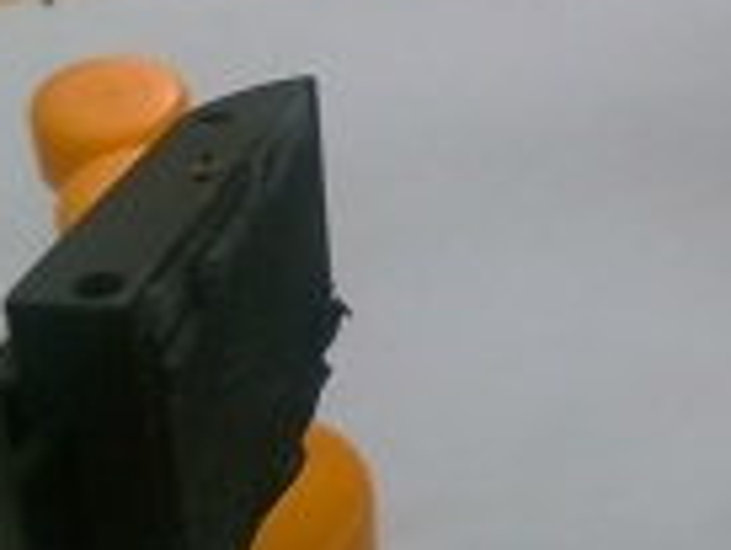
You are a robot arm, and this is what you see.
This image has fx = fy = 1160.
* **point (221, 61)/point (226, 403) farther from lens:** point (221, 61)
* **point (605, 467) depth value:** 26 centimetres
* **camera depth of point (706, 355):** 28 centimetres
